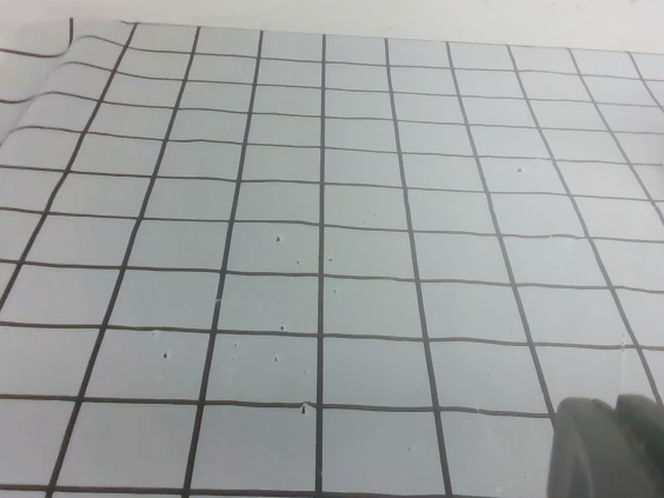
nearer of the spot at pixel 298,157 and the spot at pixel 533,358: spot at pixel 533,358
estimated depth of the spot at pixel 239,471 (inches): 10.6
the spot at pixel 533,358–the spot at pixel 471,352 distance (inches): 1.1
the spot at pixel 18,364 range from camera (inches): 11.9
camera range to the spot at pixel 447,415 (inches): 11.7
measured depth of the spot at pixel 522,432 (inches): 11.5
